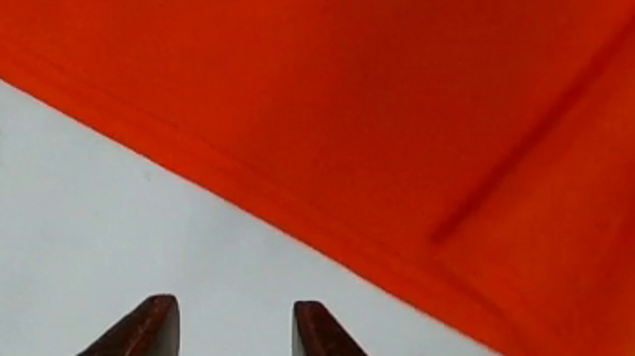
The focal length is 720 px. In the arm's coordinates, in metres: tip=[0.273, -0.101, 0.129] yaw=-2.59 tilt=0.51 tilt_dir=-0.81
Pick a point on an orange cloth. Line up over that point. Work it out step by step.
Orange cloth: at (511, 41)
Going straight down, the gripper lands at: (284, 160)
Gap right in the picture ~ 0.072 m
Gap up in the picture ~ 0.043 m
Picture right, in the arm's axes = (cos(yaw), sin(yaw)) = (cos(-2.59), sin(-2.59)) = (-0.852, -0.524)
Picture up, in the arm's axes = (-sin(yaw), cos(yaw)) = (0.524, -0.852)
Move = gap right * picture right + gap up * picture up = 0.072 * (-0.852, -0.524) + 0.043 * (0.524, -0.852) = (-0.039, -0.074) m
Goal = tip + move = (0.273, -0.101) + (-0.039, -0.074) = (0.234, -0.175) m
Length of the move = sqrt((-0.039)**2 + (-0.074)**2) = 0.084 m
Lined up already (within 0.02 m)? 0.084 >= 0.02, so no
